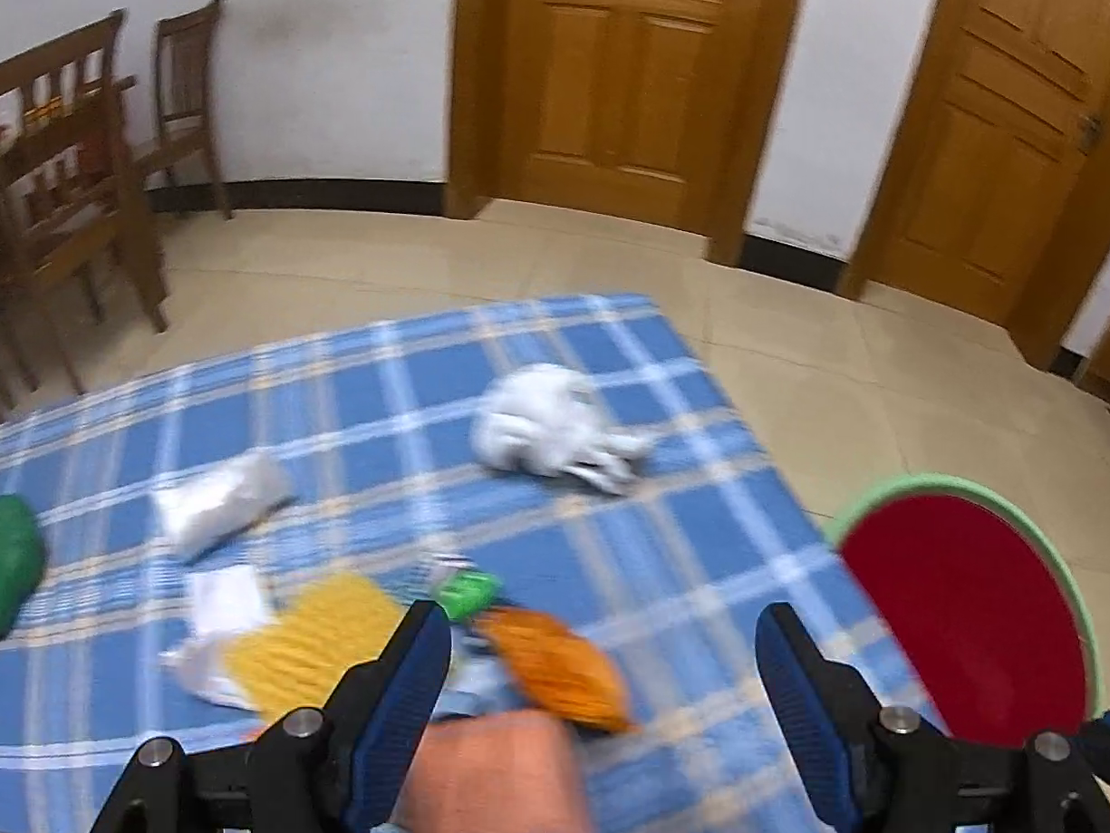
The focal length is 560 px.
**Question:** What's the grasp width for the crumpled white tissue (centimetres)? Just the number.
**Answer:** 5

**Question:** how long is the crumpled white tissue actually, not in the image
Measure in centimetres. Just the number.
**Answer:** 9

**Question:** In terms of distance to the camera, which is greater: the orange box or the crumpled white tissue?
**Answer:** crumpled white tissue

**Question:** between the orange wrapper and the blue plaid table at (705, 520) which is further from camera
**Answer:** blue plaid table

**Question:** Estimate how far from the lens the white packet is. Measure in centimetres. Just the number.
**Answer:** 22

